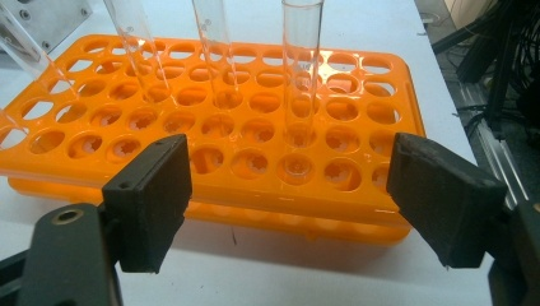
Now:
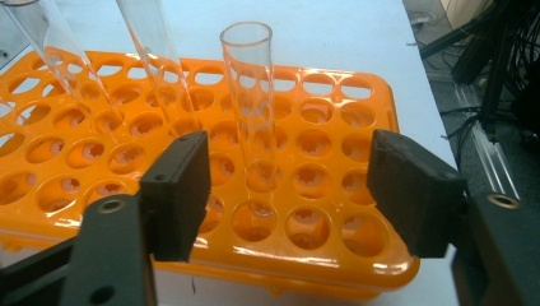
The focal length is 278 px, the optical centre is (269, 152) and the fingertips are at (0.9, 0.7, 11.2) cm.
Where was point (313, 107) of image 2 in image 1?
[338, 83]
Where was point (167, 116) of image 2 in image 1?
[213, 89]
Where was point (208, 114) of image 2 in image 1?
[247, 86]
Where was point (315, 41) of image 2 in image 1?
[331, 32]
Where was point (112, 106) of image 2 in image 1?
[164, 81]
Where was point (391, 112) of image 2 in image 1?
[409, 85]
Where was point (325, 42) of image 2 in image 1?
[341, 33]
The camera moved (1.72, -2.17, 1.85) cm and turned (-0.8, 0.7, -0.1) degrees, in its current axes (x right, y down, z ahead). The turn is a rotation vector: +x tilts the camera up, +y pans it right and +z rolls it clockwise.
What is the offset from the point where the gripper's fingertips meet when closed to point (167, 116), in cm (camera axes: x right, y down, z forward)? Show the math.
Same point in image 1: (213, 89)
Lens distortion: small
Corrected for the turn = (213, 89) rotated by (0.8, -0.7, 0.1) degrees = (209, 85)
Shift in x = 209 - 167 = 42 px
Pixels from centre = 209 - 269 = -60 px
Depth = (focal length · move right - pixels from centre · move ahead) / shift = (278 · 1.72 - (-60) · 1.85) / 42 = (478.16 - (-111)) / 42 = 589.16 / 42 = 14.0 cm
Right of the camera = (x - centre x) · depth / focal length = (167 - 269) · 14.0 / 278 = -5.1 cm
Down from the camera = (y - centre y) · depth / focal length = (116 - 152) · 14.0 / 278 = -1.8 cm
From the fingertips = (right, down, depth) - fingertips = (-5.1, -1.8, 14.0) - (0.9, 0.7, 11.2) = (-6.0, -2.5, 2.8) cm
Between the fingers? no
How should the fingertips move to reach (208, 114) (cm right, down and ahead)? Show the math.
Same point in image 1: (247, 86)
Lens distortion: small
Corrected for the turn = (247, 86) rotated by (0.8, -0.7, 0.1) degrees = (244, 82)
Shift in x = 244 - 208 = 36 px
Pixels from centre = 244 - 269 = -25 px
Depth = (focal length · move right - pixels from centre · move ahead) / shift = (278 · 1.72 - (-25) · 1.85) / 36 = (478.16 - (-46.25)) / 36 = 524.41 / 36 = 14.6 cm
Right of the camera = (x - centre x) · depth / focal length = (208 - 269) · 14.6 / 278 = -3.2 cm
Down from the camera = (y - centre y) · depth / focal length = (114 - 152) · 14.6 / 278 = -2.0 cm
From the fingertips = (right, down, depth) - fingertips = (-3.2, -2.0, 14.6) - (0.9, 0.7, 11.2) = (-4.1, -2.7, 3.4) cm
Between the fingers? no
